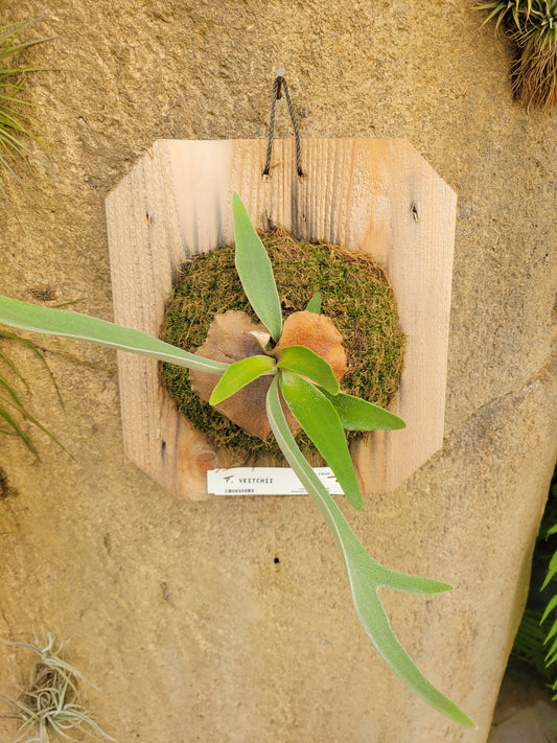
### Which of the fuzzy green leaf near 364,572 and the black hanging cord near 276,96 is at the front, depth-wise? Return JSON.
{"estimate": "fuzzy green leaf"}

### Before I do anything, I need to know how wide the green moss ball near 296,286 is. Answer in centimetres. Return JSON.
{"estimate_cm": 18.5}

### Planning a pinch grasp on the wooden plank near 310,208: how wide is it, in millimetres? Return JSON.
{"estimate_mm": 273}

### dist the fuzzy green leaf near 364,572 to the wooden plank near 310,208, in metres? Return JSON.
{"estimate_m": 0.277}

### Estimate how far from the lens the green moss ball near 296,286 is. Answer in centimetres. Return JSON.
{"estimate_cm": 50.9}

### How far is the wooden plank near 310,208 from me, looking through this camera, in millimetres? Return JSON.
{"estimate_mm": 513}

